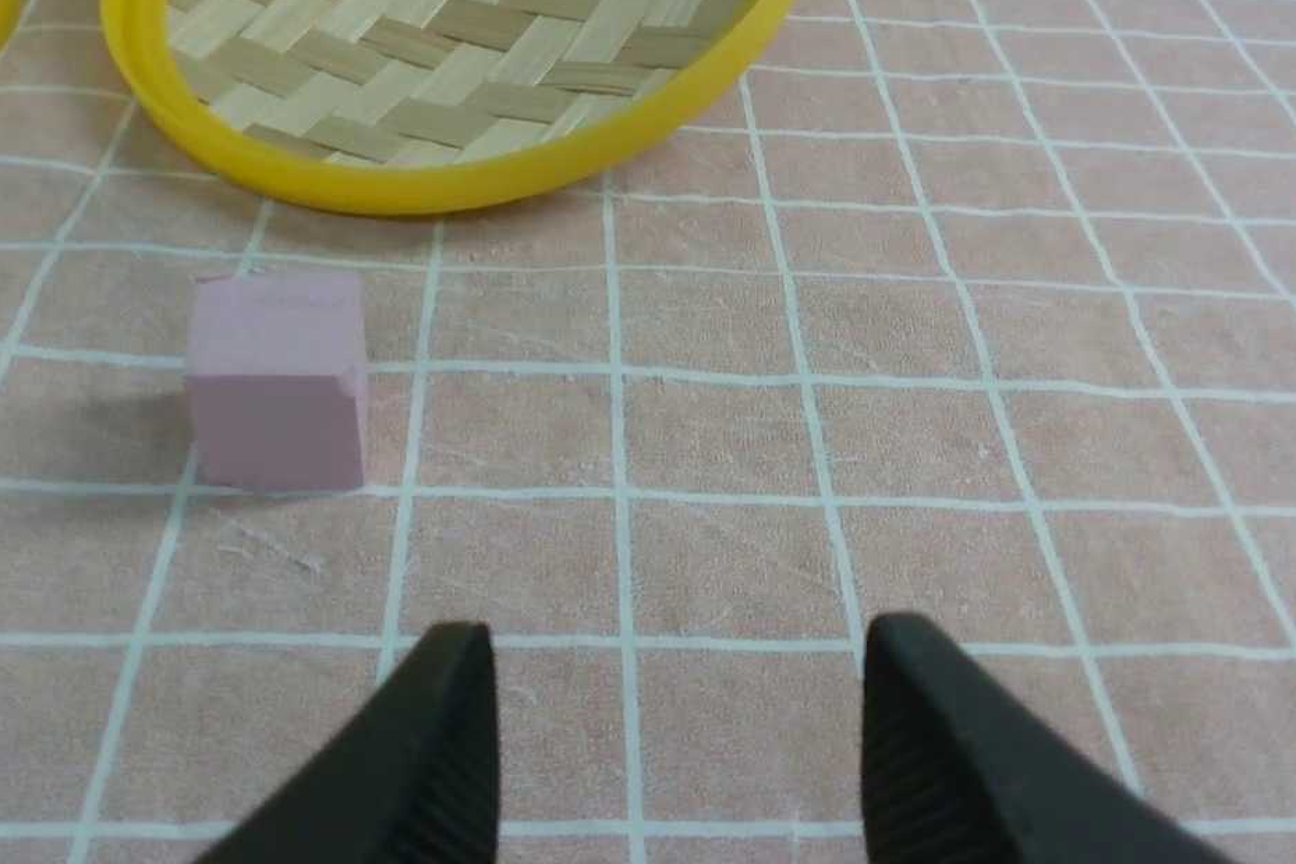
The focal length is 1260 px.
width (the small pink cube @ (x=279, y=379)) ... 0.04 m.
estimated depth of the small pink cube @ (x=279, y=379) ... 0.26 m.
